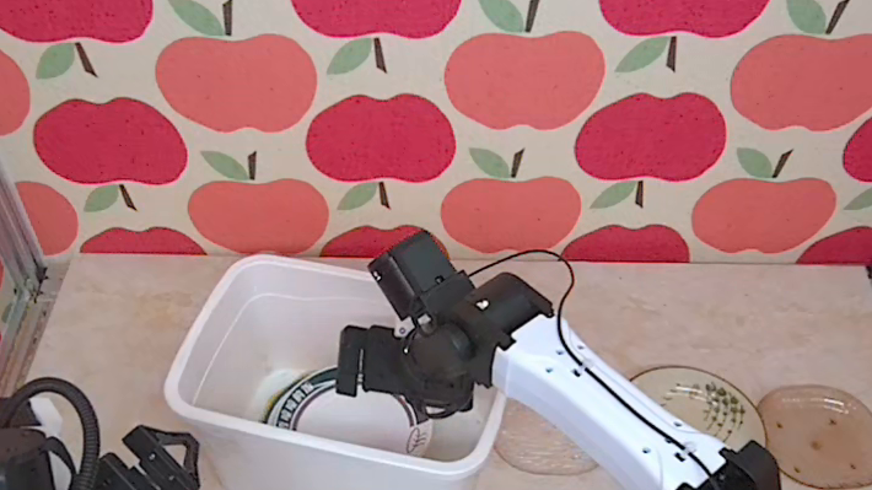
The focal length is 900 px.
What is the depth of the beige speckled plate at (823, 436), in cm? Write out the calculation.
Endpoints: (776, 388), (870, 483)
Physical size ≈ 14.8 cm
Apparent size = √((870 - 776)² + (483 - 388)²) = 134 px
Depth = focal length × physical size / apparent size = 900 × 14.8 / 134 = 99.4 cm
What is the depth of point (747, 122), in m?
1.107
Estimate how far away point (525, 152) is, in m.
1.142
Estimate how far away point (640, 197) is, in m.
1.194
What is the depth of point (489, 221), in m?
1.215
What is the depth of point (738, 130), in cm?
110.8
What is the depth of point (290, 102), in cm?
108.2
